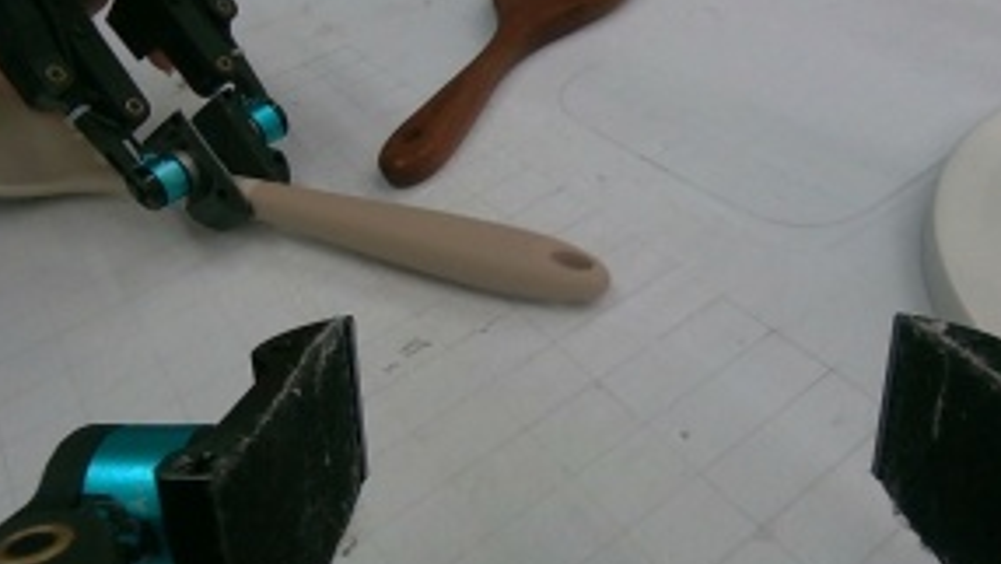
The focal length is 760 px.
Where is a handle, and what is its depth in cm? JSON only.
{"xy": [498, 257], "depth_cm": 22.8}
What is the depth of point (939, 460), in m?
0.090
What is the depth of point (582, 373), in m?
0.210
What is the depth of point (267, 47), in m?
0.395
